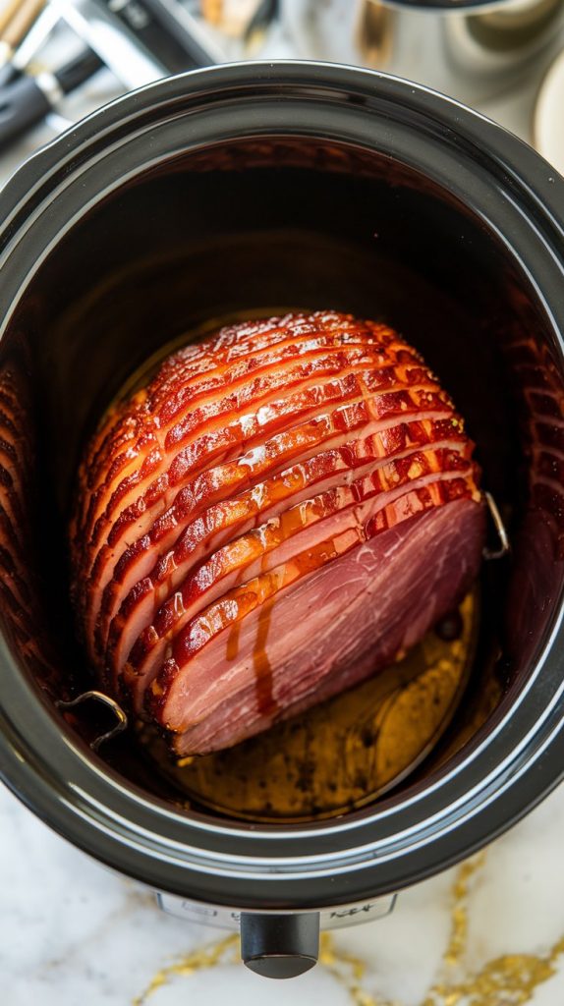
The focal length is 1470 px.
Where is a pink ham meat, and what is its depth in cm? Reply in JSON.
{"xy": [269, 523], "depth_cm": 75.5}
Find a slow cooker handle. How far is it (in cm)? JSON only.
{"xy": [279, 943], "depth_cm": 67.7}
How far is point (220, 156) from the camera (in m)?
0.769
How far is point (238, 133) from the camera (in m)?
0.750
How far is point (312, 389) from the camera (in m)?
0.763
